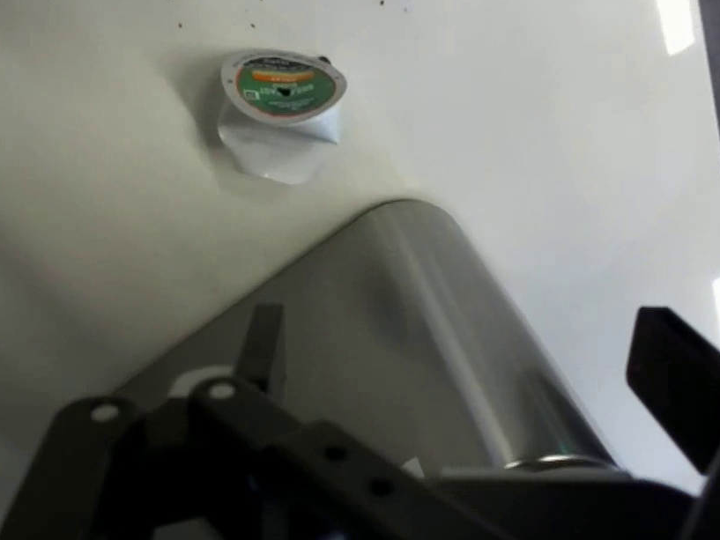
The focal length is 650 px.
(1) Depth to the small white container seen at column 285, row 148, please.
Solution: Estimated at 26.0 cm.
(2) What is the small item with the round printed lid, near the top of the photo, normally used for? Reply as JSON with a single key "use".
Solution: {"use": "brewing a single serving of a hot drink"}
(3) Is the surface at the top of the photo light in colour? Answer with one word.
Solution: Yes
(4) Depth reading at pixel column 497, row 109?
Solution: Roughly 31.0 cm from the viewpoint.
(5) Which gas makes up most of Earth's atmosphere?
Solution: Nitrogen makes up most of Earth's atmosphere.
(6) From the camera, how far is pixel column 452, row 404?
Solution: That's 21.5 cm.
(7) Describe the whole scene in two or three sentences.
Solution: A crumpled white pod with a green and orange printed lid lies on a shiny white surface. Below it is a large grey metallic object with a rounded corner. Dark gripper parts show along the bottom and right edges of the photo.
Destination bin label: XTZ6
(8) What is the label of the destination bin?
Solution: The destination bin is labelled XTZ6.
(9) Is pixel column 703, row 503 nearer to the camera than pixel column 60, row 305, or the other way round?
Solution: Closer: pixel column 703, row 503
